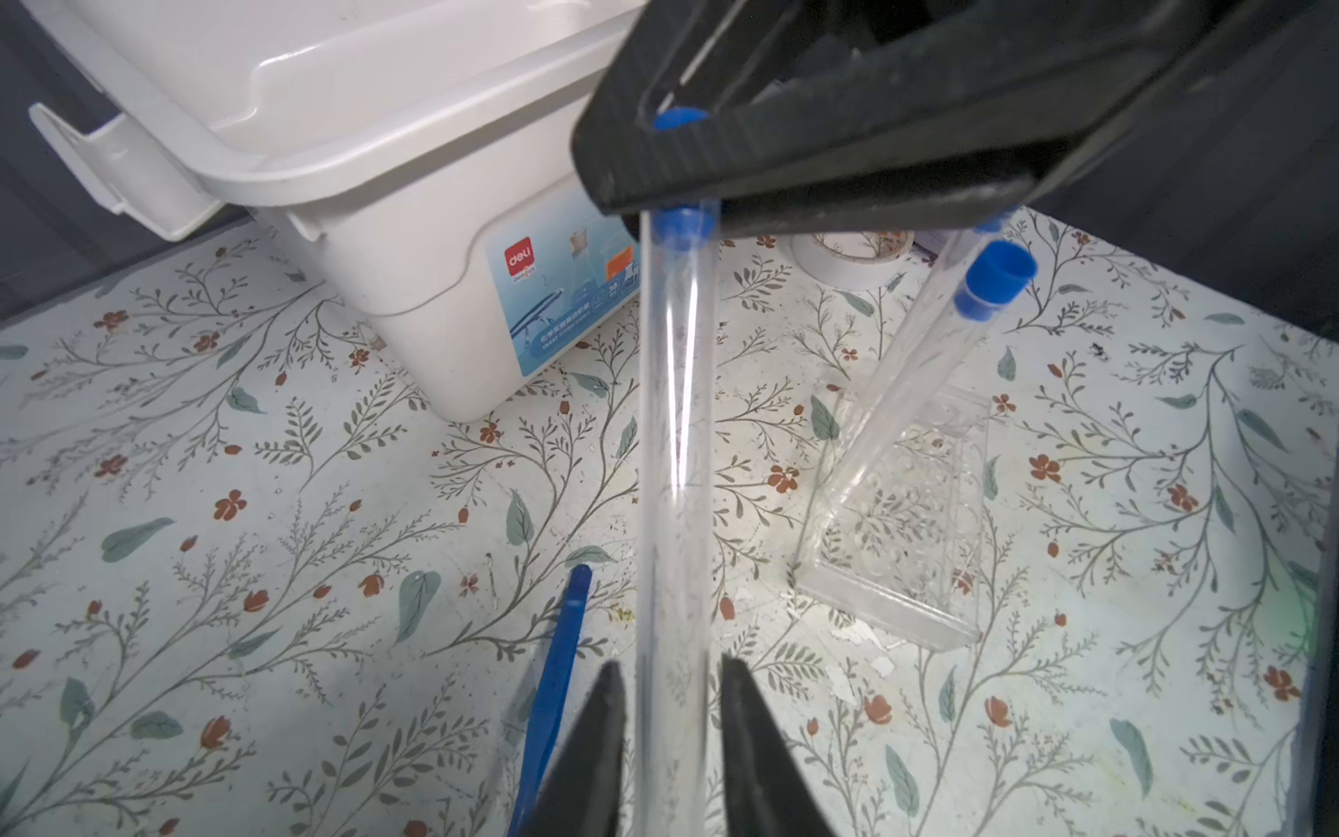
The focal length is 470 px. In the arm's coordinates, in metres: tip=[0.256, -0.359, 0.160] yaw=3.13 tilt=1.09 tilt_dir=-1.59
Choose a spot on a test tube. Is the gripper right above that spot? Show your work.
Test tube: pixel (676, 231)
Where the gripper would land: (666, 690)
Error right in the picture ≈ 0.000 m
Error up in the picture ≈ 0.065 m
Picture right, in the arm's axes = (cos(yaw), sin(yaw)) = (cos(3.13), sin(3.13)) = (-1.000, 0.012)
Picture up, in the arm's axes = (-sin(yaw), cos(yaw)) = (-0.012, -1.000)
Move = error right × picture right + error up × picture up = 0.000 × (-1.000, 0.012) + 0.065 × (-0.012, -1.000) = (-0.001, -0.065) m
Target = tip + move = (0.256, -0.359) + (-0.001, -0.065) = (0.255, -0.424) m
Length of the move = √((-0.001)² + (-0.065)²) = 0.065 m
Lined up (within 0.02 m)? 0.065 ≥ 0.02, so no
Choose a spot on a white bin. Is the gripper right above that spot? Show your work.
White bin: pixel (328, 120)
Where the gripper would land: (666, 690)
Error right in the picture ≈ -0.220 m
Error up in the picture ≈ 0.313 m
Picture right, in the arm's axes = (cos(yaw), sin(yaw)) = (cos(3.13), sin(3.13)) = (-1.000, 0.012)
Picture up, in the arm's axes = (-sin(yaw), cos(yaw)) = (-0.012, -1.000)
Move = error right × picture right + error up × picture up = -0.220 × (-1.000, 0.012) + 0.313 × (-0.012, -1.000) = (0.216, -0.316) m
Target = tip + move = (0.256, -0.359) + (0.216, -0.316) = (0.472, -0.675) m
Length of the move = √(0.216² + (-0.316)²) = 0.383 m
Lined up (within 0.02 m)? 0.383 ≥ 0.02, so no
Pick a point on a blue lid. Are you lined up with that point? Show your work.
Blue lid: pixel (1001, 271)
Where the gripper would land: (666, 690)
Error right in the picture ≈ 0.097 m
Error up in the picture ≈ 0.097 m
Picture right, in the arm's axes = (cos(yaw), sin(yaw)) = (cos(3.13), sin(3.13)) = (-1.000, 0.012)
Picture up, in the arm's axes = (-sin(yaw), cos(yaw)) = (-0.012, -1.000)
Move = error right × picture right + error up × picture up = 0.097 × (-1.000, 0.012) + 0.097 × (-0.012, -1.000) = (-0.098, -0.096) m
Target = tip + move = (0.256, -0.359) + (-0.098, -0.096) = (0.158, -0.455) m
Length of the move = √((-0.098)² + (-0.096)²) = 0.137 m
Lined up (within 0.02 m)? 0.137 ≥ 0.02, so no
